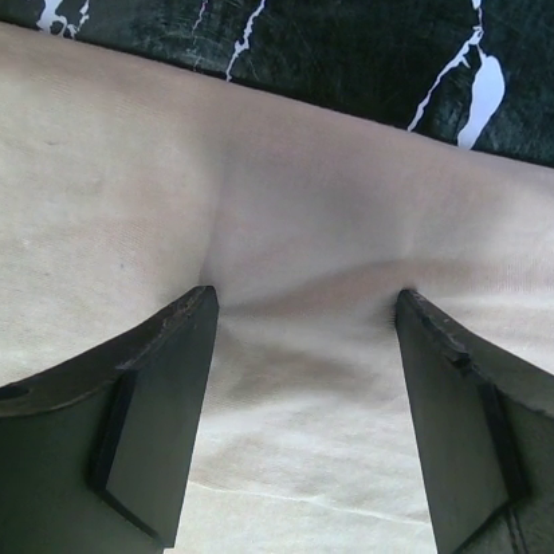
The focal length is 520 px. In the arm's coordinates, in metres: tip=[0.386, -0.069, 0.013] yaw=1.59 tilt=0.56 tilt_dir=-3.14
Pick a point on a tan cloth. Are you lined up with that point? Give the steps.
Tan cloth: pixel (69, 184)
Spot straight below the gripper: (303, 301)
Gap right in the picture ≈ -0.064 m
Gap up in the picture ≈ 0.033 m
Picture right, in the arm's axes = (cos(yaw), sin(yaw)) = (cos(1.59), sin(1.59)) = (-0.019, 1.000)
Picture up, in the arm's axes = (-sin(yaw), cos(yaw)) = (-1.000, -0.019)
Move = gap right × picture right + gap up × picture up = -0.064 × (-0.019, 1.000) + 0.033 × (-1.000, -0.019) = (-0.032, -0.065) m
New position = tip + move = (0.386, -0.069) + (-0.032, -0.065) = (0.354, -0.134) m
Distance to move = √((-0.032)² + (-0.065)²) = 0.072 m
Lined up (within 0.02 m)? 0.072 ≥ 0.02, so no
